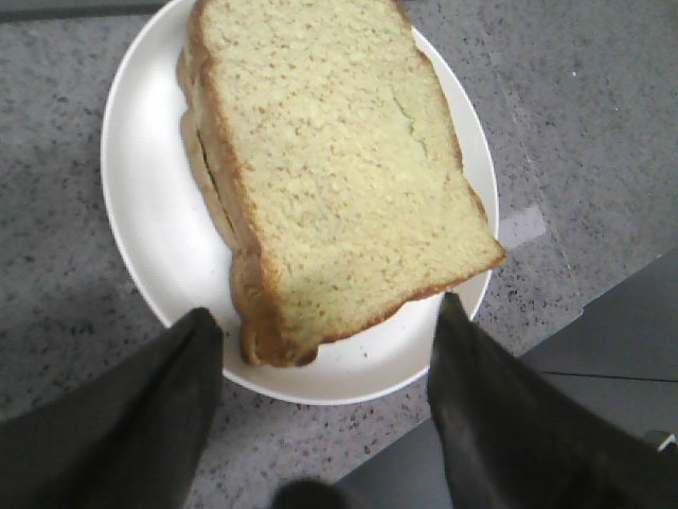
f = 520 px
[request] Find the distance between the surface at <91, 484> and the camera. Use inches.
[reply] Roughly 2.5 in.
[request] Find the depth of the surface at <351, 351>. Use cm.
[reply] The depth is 22.5 cm.
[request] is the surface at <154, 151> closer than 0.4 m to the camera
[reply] yes
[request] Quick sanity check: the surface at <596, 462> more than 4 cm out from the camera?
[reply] yes
